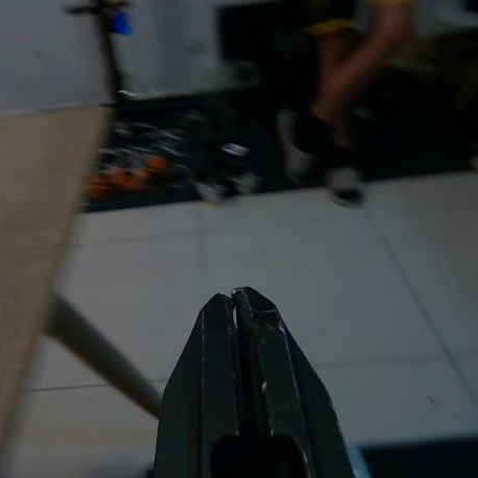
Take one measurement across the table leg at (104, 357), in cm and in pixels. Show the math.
Actual span ≈ 3.7 cm
Edges: (94, 369), (114, 347)
Span in the image = sqrt((114 - 94)^2 + (369 - 347)^2) = 30 px
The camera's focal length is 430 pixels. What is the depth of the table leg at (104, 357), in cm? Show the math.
Distance = focal length * actual span / span in the image = 430 * 3.7 / 30 = 53.0 cm
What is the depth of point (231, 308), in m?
0.091
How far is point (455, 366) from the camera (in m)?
0.947
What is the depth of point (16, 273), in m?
0.287
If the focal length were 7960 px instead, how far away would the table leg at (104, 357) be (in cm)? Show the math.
Distance = focal length * actual span / span in the image = 7960 * 3.7 / 30 = 981.7 cm
